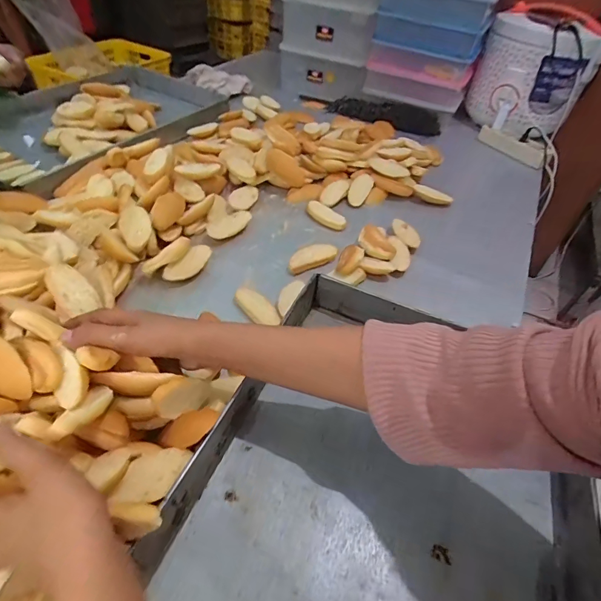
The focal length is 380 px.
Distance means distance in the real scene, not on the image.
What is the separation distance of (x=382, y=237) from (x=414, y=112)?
2.221 feet

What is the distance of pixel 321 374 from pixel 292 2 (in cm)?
138.5

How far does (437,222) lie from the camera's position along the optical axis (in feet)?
2.88

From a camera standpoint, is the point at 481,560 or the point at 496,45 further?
the point at 496,45

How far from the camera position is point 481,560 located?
0.38 metres

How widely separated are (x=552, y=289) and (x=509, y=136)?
2.944 feet

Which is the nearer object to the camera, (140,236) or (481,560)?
(481,560)

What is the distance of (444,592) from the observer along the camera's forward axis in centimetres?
36.2

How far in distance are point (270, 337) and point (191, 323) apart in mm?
85

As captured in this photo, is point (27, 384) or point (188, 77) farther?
point (188, 77)

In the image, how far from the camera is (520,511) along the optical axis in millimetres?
416

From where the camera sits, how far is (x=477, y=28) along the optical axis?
3.133 ft

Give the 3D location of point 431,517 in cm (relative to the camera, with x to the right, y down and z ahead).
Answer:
(14.1, 23.3, 41.5)

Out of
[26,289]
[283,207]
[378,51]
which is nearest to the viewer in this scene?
[26,289]

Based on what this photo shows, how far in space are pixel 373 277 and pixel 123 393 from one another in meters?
0.43

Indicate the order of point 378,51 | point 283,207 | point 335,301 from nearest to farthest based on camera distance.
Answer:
point 335,301 → point 283,207 → point 378,51

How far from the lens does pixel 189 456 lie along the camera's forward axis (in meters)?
0.37

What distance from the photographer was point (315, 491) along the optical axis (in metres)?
0.41

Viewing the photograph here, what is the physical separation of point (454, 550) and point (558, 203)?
1.34 meters

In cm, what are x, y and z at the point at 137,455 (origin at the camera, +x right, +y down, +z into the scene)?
(-14.9, 14.2, 35.2)

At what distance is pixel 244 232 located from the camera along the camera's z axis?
2.335 feet

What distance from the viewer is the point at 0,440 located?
25.5 cm

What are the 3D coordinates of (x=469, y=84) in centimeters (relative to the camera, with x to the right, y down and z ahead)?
(49.0, -62.5, 111.3)
